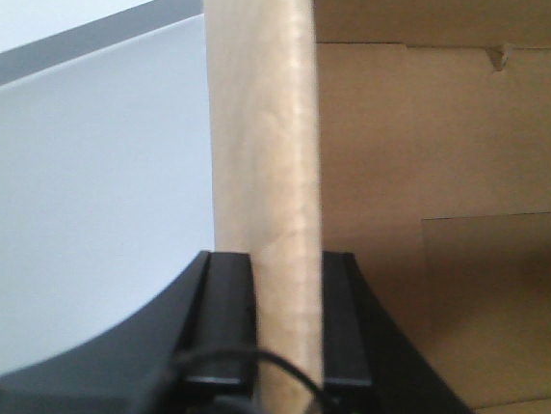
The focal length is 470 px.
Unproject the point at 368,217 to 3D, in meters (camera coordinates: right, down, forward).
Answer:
(0.067, 0.007, 0.345)

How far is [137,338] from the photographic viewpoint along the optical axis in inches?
2.95

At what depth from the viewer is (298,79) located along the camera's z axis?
8.9 centimetres

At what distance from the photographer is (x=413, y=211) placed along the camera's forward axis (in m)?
0.352

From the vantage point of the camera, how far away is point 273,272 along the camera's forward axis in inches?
3.66

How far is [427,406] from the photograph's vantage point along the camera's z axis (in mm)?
69

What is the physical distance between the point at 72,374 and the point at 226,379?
2.2 cm

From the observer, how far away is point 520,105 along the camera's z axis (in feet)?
1.249

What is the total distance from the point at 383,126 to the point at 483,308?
0.151 m

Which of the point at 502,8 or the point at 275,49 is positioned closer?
the point at 275,49

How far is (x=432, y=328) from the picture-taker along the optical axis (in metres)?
0.348

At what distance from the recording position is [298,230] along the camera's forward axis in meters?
0.087

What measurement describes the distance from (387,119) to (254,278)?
276 millimetres

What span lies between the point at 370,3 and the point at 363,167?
0.113 meters

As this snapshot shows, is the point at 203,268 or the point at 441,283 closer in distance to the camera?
the point at 203,268

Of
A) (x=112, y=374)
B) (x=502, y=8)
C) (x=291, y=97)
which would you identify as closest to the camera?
(x=112, y=374)

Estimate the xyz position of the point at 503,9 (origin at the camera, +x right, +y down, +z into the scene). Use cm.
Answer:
(15.3, -13.3, 31.7)

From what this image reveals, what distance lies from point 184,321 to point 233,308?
0.012 metres

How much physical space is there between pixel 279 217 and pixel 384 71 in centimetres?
29.1

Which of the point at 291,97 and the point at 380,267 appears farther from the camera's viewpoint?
the point at 380,267

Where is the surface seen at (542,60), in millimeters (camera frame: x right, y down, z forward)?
(219, -120, 390)

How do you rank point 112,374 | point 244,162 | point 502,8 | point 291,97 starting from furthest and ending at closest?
1. point 502,8
2. point 244,162
3. point 291,97
4. point 112,374

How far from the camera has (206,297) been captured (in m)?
0.095
